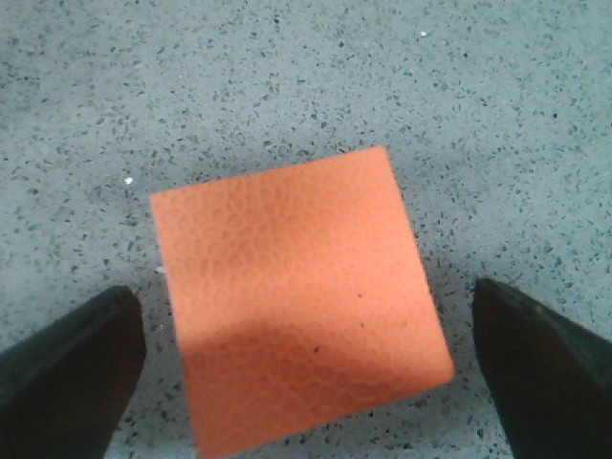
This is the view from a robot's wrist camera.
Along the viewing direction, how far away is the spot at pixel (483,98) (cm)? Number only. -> 20.1
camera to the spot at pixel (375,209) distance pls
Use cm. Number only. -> 11.5
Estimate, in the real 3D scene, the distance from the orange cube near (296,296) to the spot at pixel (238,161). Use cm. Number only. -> 8.6
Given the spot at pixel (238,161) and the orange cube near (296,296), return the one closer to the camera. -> orange cube near (296,296)
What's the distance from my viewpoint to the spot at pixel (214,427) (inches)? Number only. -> 3.8
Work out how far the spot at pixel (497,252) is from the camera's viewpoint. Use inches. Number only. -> 7.1
